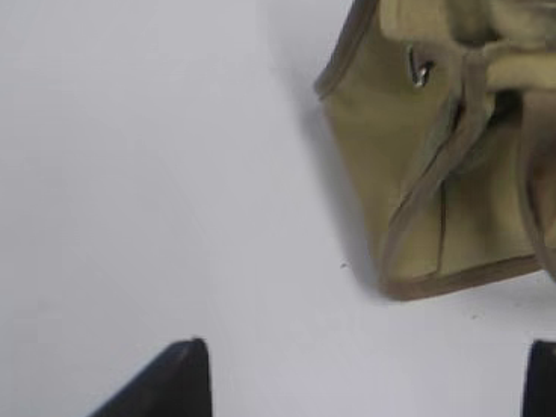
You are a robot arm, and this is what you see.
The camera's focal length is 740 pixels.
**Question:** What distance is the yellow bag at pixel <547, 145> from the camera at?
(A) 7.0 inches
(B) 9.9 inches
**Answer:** (B) 9.9 inches

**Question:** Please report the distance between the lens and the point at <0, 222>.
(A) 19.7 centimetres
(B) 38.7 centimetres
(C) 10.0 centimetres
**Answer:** (B) 38.7 centimetres

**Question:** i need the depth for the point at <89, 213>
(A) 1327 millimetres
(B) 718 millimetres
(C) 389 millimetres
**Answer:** (C) 389 millimetres

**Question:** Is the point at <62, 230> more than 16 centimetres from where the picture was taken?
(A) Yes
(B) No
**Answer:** (A) Yes

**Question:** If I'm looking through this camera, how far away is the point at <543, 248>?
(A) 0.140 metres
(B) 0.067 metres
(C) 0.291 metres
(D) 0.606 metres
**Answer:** (C) 0.291 metres

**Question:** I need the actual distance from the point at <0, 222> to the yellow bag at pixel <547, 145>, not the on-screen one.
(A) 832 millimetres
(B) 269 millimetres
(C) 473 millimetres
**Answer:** (B) 269 millimetres

